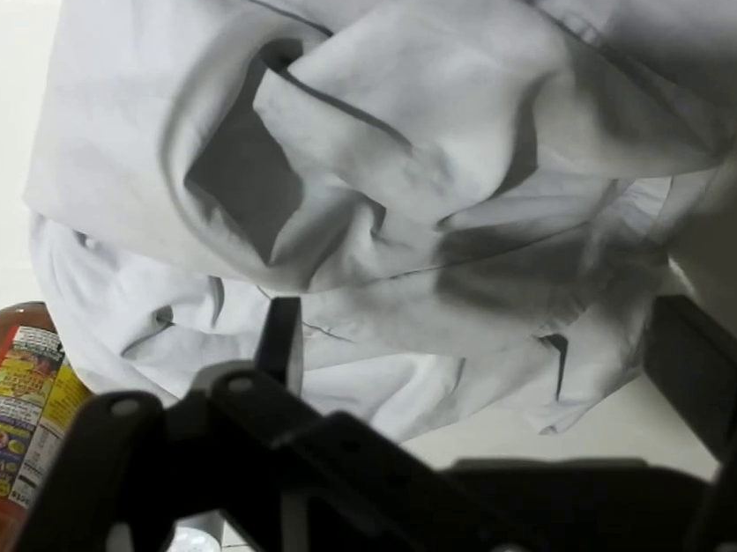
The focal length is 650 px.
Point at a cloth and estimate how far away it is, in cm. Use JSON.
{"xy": [390, 113], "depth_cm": 22.5}
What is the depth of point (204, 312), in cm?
28.9
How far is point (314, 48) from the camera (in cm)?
21.7
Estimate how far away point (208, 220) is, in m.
0.230
